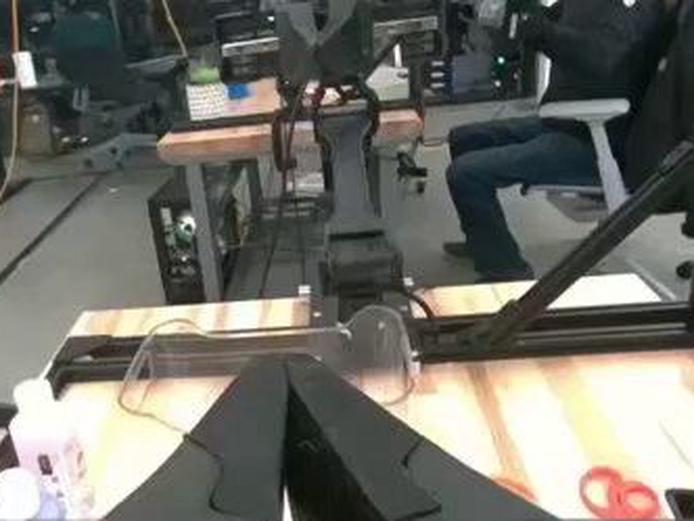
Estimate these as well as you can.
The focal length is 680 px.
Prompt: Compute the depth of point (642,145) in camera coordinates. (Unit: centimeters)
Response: The z-distance from the camera to point (642,145) is 208.7 centimeters.

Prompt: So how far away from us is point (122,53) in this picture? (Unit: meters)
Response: Point (122,53) has a depth from the camera of 4.024 meters.

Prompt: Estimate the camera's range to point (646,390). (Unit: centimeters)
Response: From the viewpoint of this photo, point (646,390) is 72.5 centimeters away.

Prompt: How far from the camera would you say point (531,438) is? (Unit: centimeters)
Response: Point (531,438) is at a depth of 66.3 centimeters.

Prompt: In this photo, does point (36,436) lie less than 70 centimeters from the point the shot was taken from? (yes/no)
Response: Yes

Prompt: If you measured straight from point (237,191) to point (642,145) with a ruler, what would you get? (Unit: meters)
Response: The 3D distance between point (237,191) and point (642,145) comes to 1.654 meters.

